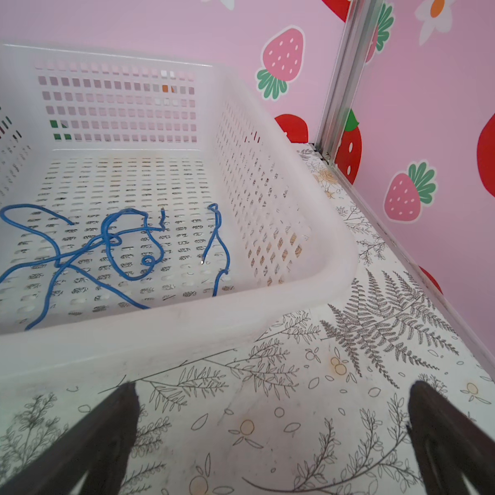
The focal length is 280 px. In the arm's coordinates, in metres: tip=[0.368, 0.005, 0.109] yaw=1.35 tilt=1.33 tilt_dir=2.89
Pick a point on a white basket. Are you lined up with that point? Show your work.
White basket: at (84, 133)
Where the gripper would land if lowered vertically: (245, 474)
Offset right in the image ≈ -0.218 m
Offset up in the image ≈ 0.294 m
Image right, in the arm's axes = (cos(yaw), sin(yaw)) = (cos(1.35), sin(1.35)) = (0.219, 0.976)
Image up, in the arm's axes = (-sin(yaw), cos(yaw)) = (-0.976, 0.219)
Move = offset right · image right + offset up · image up = -0.218 · (0.219, 0.976) + 0.294 · (-0.976, 0.219) = (-0.335, -0.148) m
New position = tip + move = (0.368, 0.005) + (-0.335, -0.148) = (0.033, -0.143) m
Length of the move = √((-0.335)² + (-0.148)²) = 0.366 m
Lined up (within 0.02 m)? 0.366 ≥ 0.02, so no
